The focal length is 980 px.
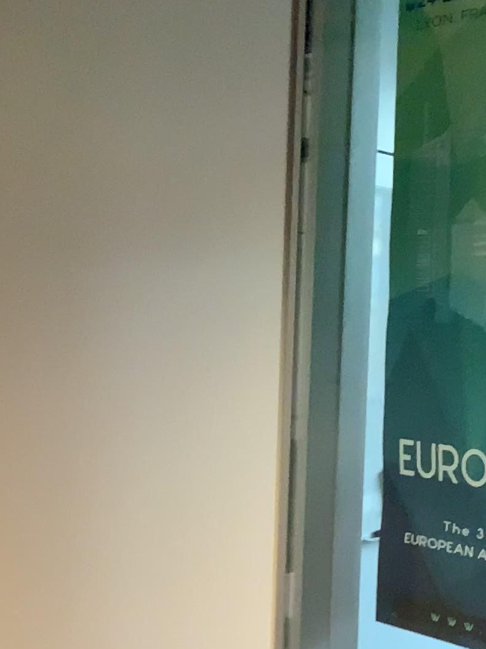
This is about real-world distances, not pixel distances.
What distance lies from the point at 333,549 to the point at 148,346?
274 millimetres

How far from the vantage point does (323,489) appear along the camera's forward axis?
0.87 m

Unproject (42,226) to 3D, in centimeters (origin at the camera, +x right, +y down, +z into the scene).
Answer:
(-22, -11, 112)

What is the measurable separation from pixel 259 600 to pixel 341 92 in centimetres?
46

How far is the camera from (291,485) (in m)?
0.87

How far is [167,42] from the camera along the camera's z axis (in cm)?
97

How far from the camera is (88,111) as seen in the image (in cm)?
106

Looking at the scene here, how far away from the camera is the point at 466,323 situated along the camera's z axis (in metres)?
0.85

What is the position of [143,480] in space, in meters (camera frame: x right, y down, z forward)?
(-0.10, 0.16, 0.99)

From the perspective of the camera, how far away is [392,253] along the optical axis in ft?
3.03

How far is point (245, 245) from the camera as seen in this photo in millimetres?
899

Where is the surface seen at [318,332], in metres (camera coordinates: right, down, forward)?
(0.07, 0.01, 0.87)

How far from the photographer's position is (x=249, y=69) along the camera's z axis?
895mm

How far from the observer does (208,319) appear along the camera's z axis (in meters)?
0.93
